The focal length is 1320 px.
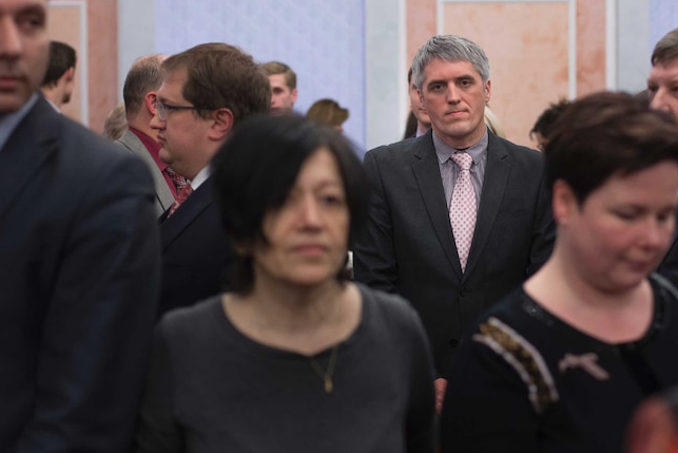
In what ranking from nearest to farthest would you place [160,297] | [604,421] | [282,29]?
1. [604,421]
2. [160,297]
3. [282,29]

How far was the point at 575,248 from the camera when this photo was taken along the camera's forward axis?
213cm

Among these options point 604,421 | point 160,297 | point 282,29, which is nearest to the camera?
point 604,421

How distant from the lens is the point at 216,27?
802cm

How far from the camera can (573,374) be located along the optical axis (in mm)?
2087

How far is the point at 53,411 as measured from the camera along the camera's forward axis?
80.9 inches

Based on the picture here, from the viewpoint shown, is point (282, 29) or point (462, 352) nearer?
point (462, 352)

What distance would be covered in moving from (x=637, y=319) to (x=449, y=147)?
2108 mm

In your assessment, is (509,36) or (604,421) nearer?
(604,421)

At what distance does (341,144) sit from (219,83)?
3.14 feet

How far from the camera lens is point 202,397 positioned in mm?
2123

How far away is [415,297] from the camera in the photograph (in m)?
4.03

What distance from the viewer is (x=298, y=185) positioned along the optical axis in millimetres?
2130

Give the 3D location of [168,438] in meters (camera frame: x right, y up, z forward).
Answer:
(-0.28, -0.34, 2.14)

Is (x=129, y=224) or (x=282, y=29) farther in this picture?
(x=282, y=29)

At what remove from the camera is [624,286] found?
2122 millimetres

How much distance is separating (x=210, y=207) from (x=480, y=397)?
95 centimetres

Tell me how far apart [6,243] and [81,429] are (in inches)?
12.4

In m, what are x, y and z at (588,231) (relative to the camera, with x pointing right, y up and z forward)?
(0.40, -0.01, 2.10)

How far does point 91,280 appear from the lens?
6.83 feet

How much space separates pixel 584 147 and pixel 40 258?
0.89 meters

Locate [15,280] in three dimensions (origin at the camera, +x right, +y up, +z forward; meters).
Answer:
(-0.51, -0.08, 2.08)

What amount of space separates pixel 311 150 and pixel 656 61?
5.26ft
